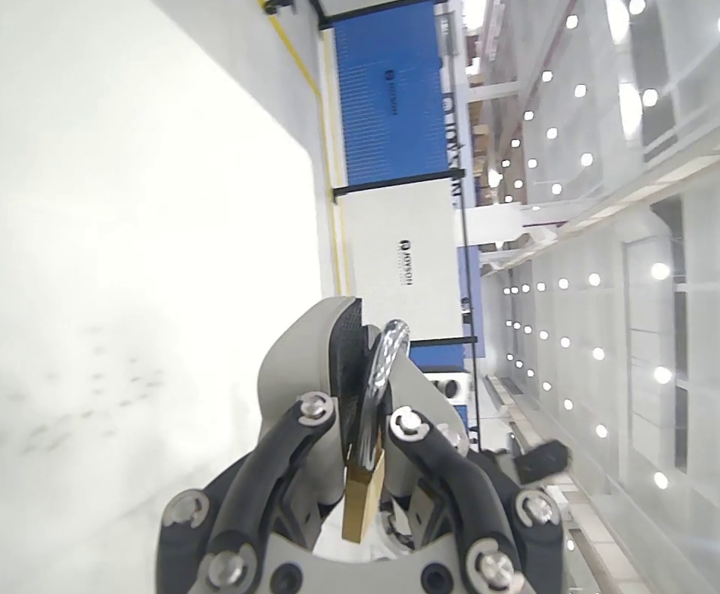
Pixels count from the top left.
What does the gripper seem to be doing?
Holding a padlock
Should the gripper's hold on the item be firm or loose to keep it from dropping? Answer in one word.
Firm
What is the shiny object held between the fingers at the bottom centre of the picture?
It is a padlock with a brass-coloured body and a silver metal shackle.
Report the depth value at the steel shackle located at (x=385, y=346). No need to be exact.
12 centimeters
